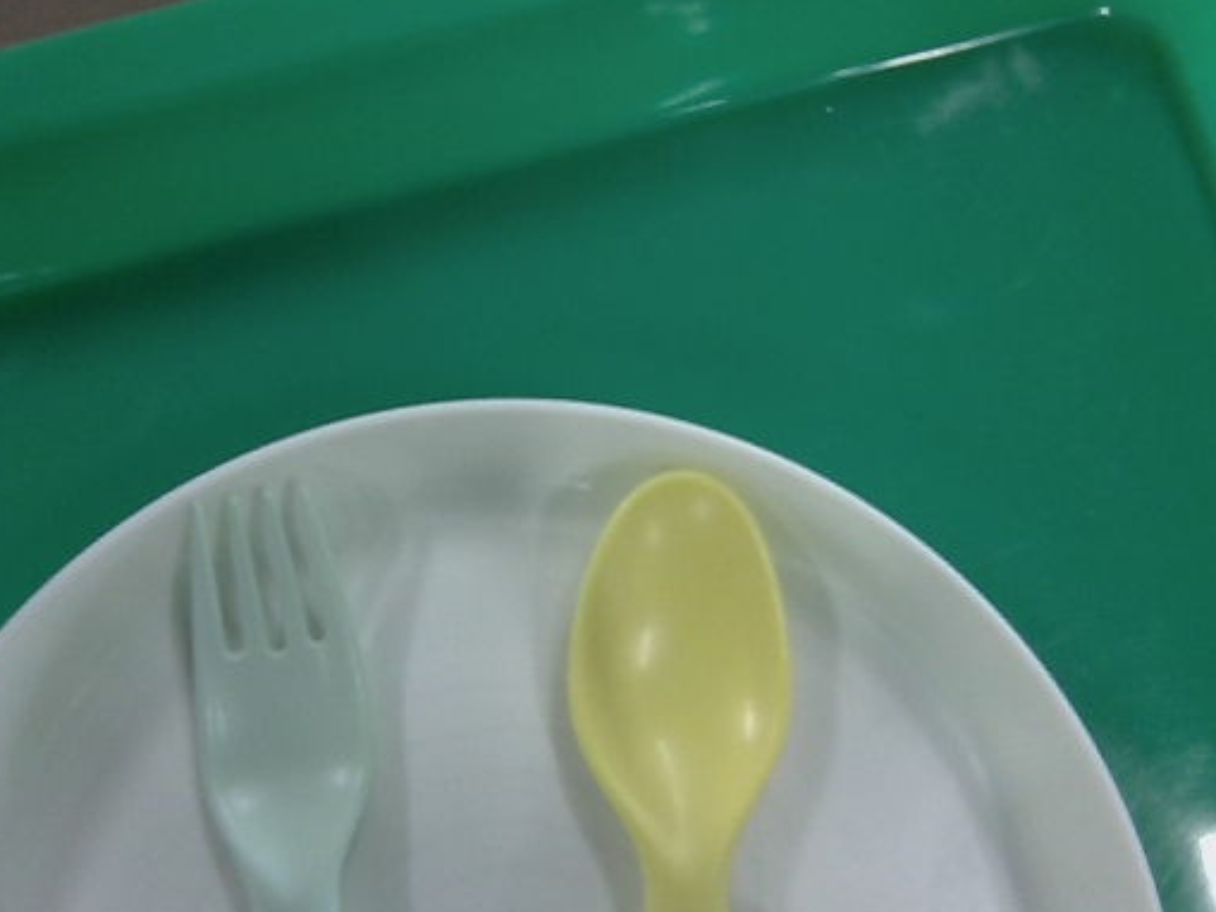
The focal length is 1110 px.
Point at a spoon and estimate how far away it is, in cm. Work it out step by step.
Pixel: (677, 648)
Endpoints: (586, 755), (777, 755)
Apparent size = 777 - 586 = 191 px
True size ~ 2.8 cm
Depth = focal length * true size / apparent size = 1110 * 2.8 / 191 = 16.3 cm
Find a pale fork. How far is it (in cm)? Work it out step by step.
Pixel: (283, 743)
Endpoints: (198, 773), (369, 756)
Apparent size = sqrt((369 - 198)**2 + (773 - 756)**2) = 172 px
True size ~ 2.5 cm
Depth = focal length * true size / apparent size = 1110 * 2.5 / 172 = 16.1 cm
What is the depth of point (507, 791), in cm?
17.1
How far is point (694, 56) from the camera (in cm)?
17.9
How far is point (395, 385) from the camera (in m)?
0.18
